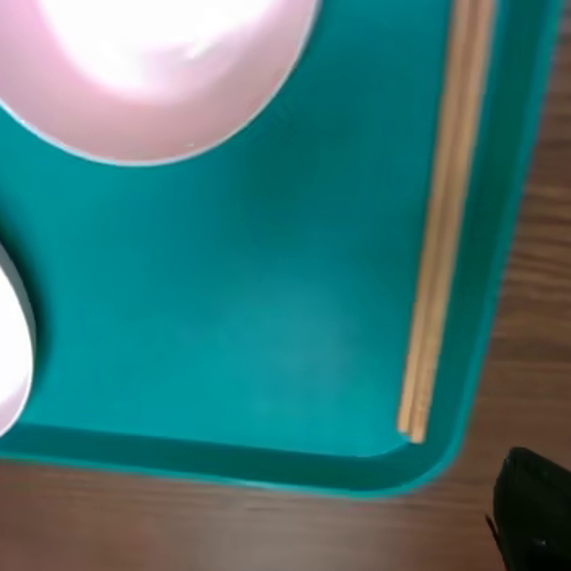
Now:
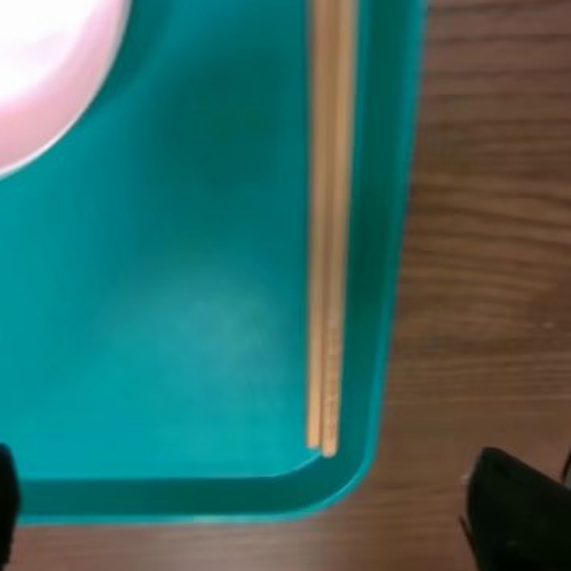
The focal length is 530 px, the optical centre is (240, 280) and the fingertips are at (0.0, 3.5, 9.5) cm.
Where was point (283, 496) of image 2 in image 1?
[367, 476]
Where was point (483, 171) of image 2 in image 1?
out of view
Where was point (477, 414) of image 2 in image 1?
[563, 418]
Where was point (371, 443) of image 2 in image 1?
[458, 435]
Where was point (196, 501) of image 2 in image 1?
[285, 471]
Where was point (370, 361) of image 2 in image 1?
[466, 358]
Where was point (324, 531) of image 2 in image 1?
[404, 518]
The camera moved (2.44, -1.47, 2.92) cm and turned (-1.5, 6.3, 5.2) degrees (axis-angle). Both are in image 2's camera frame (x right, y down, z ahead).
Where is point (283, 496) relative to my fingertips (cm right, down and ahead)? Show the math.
Same point in image 1: (367, 476)
Lens distortion: small
With the camera's turn undone = (367, 476) rotated by (1.5, -6.3, -5.2) degrees = (322, 447)
Disparity in y = 447 - 496 = -49 px
Pixels from centre = 447 - 280 = 167 px
Depth = (focal length · move down - pixels from centre · move ahead) / disparity = (530 · (-1.47) - 167 · 2.92) / (-49) = (-779.1 - 487.64) / (-49) = -1266.74 / (-49) = 25.9 cm
Right of the camera = (x - centre x) · depth / focal length = (283 - 240) · 25.9 / 530 = 2.1 cm
Down from the camera = (y - centre y) · depth / focal length = (496 - 280) · 25.9 / 530 = 10.6 cm
Offset = (right, down, depth) - fingertips = (2.1, 10.6, 25.9) - (0.0, 3.5, 9.5) = (2.1, 7.1, 16.4) cm
Between the fingers? no
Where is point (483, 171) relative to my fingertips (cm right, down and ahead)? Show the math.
Same point in image 1: out of view, so can't triangulate
Estimated depth ≈ 19.1 cm
Right of the camera = (x - centre x) · depth / focal length = (483 - 240) · 19.1 / 530 = 8.8 cm
Down from the camera = (y - centre y) · depth / focal length = (171 - 280) · 19.1 / 530 = -3.9 cm
Offset = (right, down, depth) - fingertips = (8.8, -3.9, 19.1) - (0.0, 3.5, 9.5) = (8.8, -7.4, 9.6) cm
Between the fingers? no
